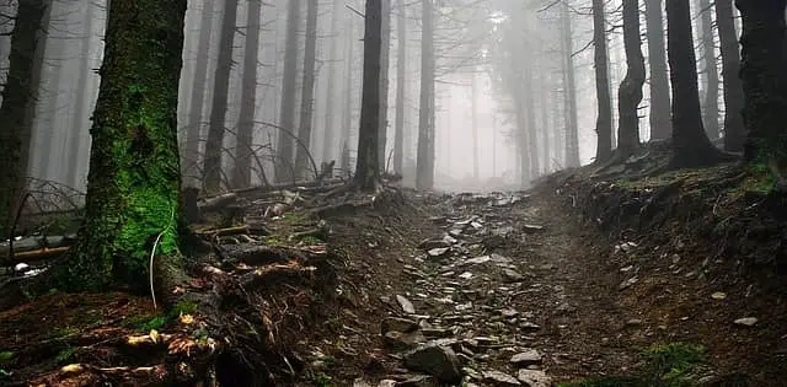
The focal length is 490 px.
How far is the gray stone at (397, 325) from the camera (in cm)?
496.5
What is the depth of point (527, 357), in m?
4.35
